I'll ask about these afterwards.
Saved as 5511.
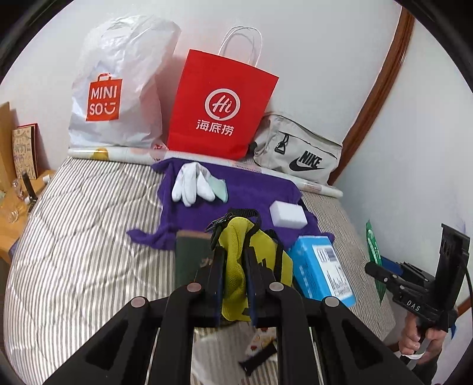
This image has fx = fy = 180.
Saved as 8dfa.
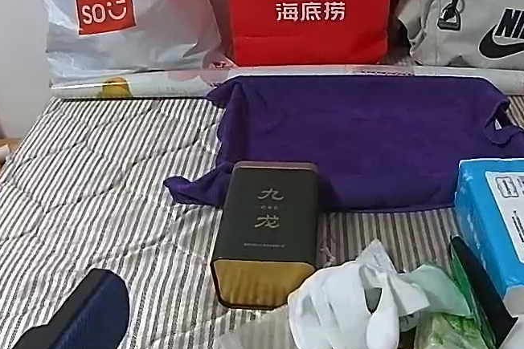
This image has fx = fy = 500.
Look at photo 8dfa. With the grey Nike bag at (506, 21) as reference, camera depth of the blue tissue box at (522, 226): closer.
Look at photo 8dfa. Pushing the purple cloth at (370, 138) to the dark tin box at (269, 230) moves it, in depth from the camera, closer
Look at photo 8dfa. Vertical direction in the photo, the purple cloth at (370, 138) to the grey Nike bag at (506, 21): up.
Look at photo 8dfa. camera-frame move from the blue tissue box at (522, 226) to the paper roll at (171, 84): 37.4cm left, 14.2cm up and 24.3cm forward
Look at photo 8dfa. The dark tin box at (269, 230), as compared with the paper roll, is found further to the right in the image.
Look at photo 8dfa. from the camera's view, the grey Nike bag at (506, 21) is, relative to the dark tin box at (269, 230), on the right.
